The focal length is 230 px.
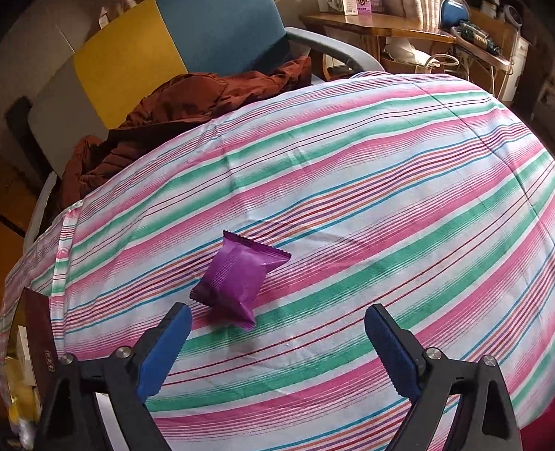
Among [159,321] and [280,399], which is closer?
[280,399]

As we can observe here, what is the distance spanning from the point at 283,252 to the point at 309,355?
7.8 centimetres

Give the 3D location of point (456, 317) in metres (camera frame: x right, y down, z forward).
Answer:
(0.136, 0.066, 0.120)

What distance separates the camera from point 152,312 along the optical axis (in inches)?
6.89

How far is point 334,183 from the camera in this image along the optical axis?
7.98 inches

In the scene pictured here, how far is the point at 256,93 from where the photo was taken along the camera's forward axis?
1.206 feet

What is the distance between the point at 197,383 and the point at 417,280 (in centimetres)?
18.8

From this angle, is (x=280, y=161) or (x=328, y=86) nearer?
(x=280, y=161)

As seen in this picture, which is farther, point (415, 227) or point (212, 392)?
point (415, 227)

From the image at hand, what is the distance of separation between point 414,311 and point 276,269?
11.2 cm

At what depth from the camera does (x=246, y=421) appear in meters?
0.115

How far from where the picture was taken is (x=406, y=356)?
0.202 ft

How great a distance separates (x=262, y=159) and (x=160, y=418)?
27.6 centimetres

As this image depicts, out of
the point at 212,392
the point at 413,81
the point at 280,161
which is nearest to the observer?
the point at 212,392

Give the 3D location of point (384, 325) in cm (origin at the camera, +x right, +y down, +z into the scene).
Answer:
(4.6, 4.2, 8.2)

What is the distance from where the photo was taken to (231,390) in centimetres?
13.1

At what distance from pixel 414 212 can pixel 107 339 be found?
1.073ft

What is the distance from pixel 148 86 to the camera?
598 millimetres

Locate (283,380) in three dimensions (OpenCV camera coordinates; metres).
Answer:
(0.004, 0.106, 0.129)

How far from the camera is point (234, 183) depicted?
0.229 meters

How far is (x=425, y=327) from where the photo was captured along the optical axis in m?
0.125

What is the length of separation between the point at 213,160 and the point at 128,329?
8.19 inches

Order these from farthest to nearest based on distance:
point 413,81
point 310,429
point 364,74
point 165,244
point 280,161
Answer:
1. point 364,74
2. point 413,81
3. point 280,161
4. point 165,244
5. point 310,429
